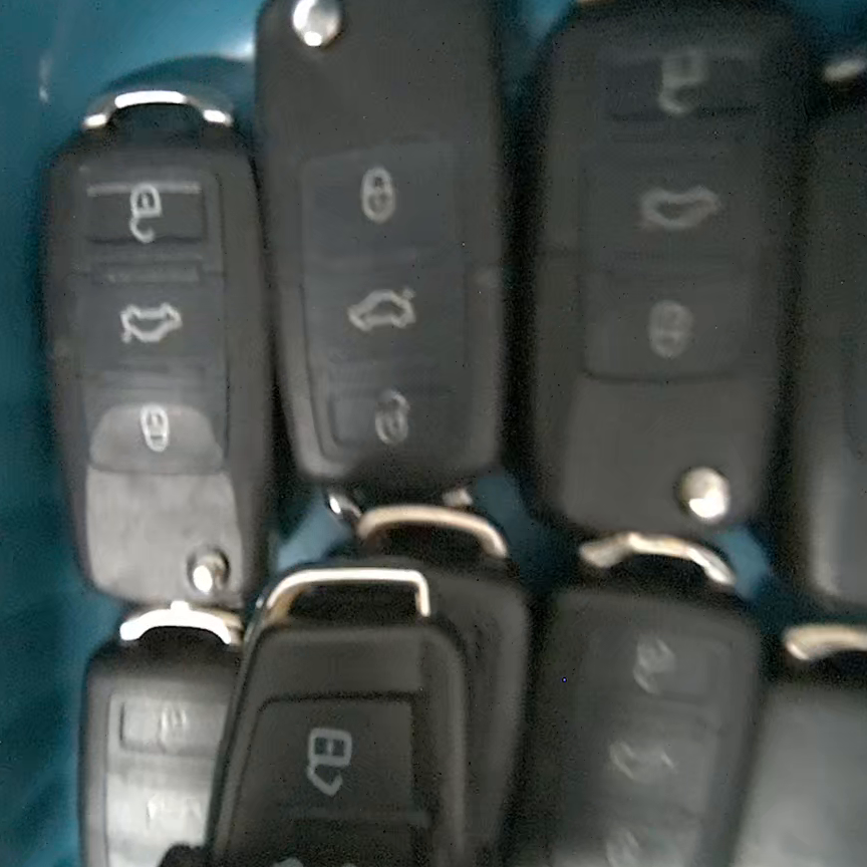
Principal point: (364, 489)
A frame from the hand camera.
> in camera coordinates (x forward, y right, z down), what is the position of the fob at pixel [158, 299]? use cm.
(9.2, -2.5, -2.4)
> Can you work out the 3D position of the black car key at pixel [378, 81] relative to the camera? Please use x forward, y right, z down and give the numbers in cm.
(8.4, 0.5, -4.7)
